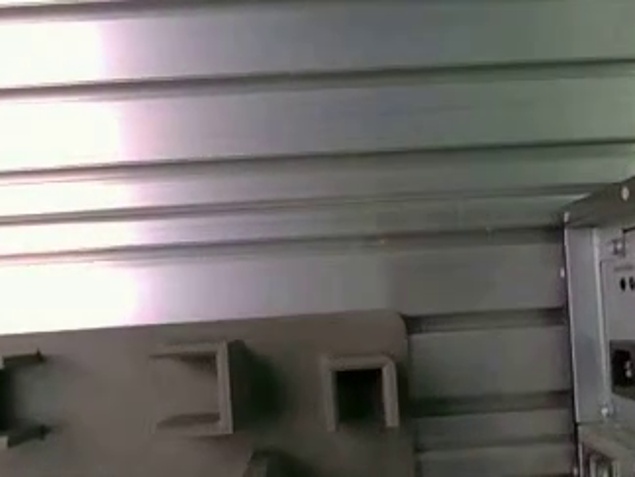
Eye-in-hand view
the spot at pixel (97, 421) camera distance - 36 cm.
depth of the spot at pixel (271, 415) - 36 cm.
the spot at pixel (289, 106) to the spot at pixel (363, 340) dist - 12 cm.
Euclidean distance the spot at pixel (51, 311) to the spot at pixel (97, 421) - 6 cm.
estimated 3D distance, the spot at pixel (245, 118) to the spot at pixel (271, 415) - 14 cm.
